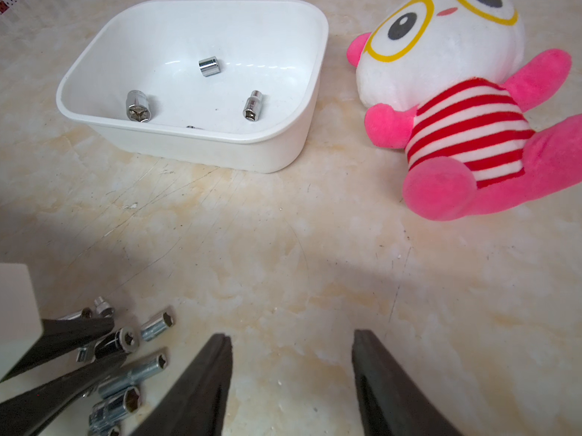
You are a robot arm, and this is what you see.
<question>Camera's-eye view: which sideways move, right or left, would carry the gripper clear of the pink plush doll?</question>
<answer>left</answer>
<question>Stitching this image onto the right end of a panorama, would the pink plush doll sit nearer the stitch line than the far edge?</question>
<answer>no</answer>
